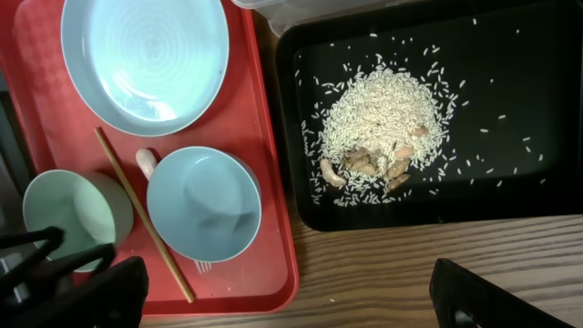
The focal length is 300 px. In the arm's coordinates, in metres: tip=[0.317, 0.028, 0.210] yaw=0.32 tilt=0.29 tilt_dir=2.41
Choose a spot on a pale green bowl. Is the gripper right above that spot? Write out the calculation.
Pale green bowl: pixel (76, 203)
Spot straight below the gripper: (320, 160)
Offset right in the image ≈ -0.304 m
Offset up in the image ≈ -0.067 m
Image right, in the arm's axes = (cos(yaw), sin(yaw)) = (cos(0.32), sin(0.32)) = (0.949, 0.315)
Image up, in the arm's axes = (-sin(yaw), cos(yaw)) = (-0.315, 0.949)
Move = offset right * image right + offset up * image up = -0.304 * (0.949, 0.315) + (-0.067) * (-0.315, 0.949) = (-0.267, -0.159) m
Goal = tip + move = (0.317, 0.028) + (-0.267, -0.159) = (0.050, -0.131) m
Length of the move = sqrt((-0.267)^2 + (-0.159)^2) = 0.311 m
Lined up (within 0.02 m)? 0.311 >= 0.02, so no
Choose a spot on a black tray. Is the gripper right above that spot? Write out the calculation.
Black tray: pixel (529, 58)
Spot straight below the gripper: (320, 160)
Offset right in the image ≈ 0.179 m
Offset up in the image ≈ 0.096 m
Image right, in the arm's axes = (cos(yaw), sin(yaw)) = (cos(0.32), sin(0.32)) = (0.949, 0.315)
Image up, in the arm's axes = (-sin(yaw), cos(yaw)) = (-0.315, 0.949)
Move = offset right * image right + offset up * image up = 0.179 * (0.949, 0.315) + 0.096 * (-0.315, 0.949) = (0.140, 0.147) m
Goal = tip + move = (0.317, 0.028) + (0.140, 0.147) = (0.457, 0.175) m
Length of the move = sqrt(0.140^2 + 0.147^2) = 0.203 m
Lined up (within 0.02 m)? 0.203 >= 0.02, so no
